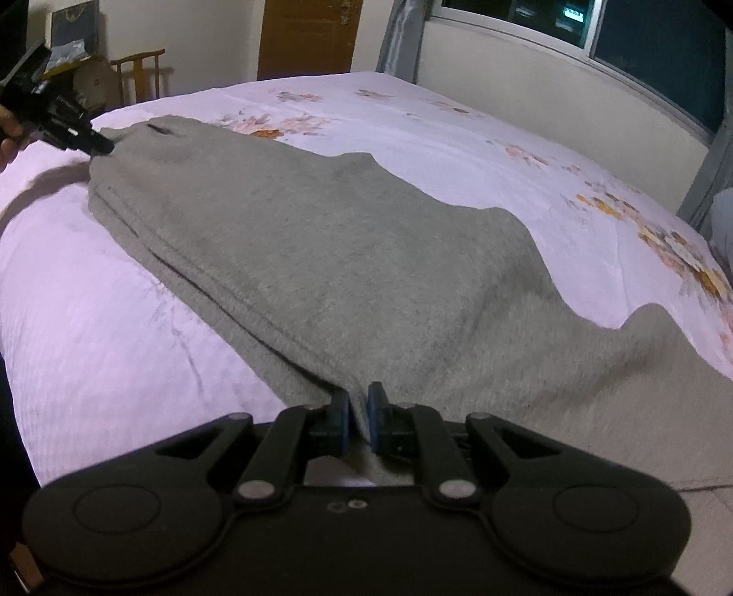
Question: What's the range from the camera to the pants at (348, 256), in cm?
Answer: About 20.2 centimeters

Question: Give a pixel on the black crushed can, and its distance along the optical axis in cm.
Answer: Not in frame

